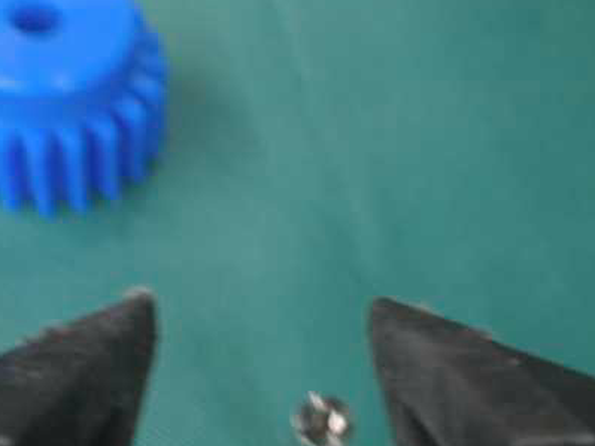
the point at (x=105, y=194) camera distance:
26.8 centimeters
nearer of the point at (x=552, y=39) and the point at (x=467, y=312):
the point at (x=467, y=312)
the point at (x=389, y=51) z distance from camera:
32.0 centimeters
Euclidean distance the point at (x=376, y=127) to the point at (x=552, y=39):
7.7 centimeters
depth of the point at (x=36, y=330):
24.4 centimeters
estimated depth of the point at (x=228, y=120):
29.4 centimeters
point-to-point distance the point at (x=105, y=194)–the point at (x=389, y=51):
10.9 centimeters
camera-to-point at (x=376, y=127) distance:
30.0 centimeters
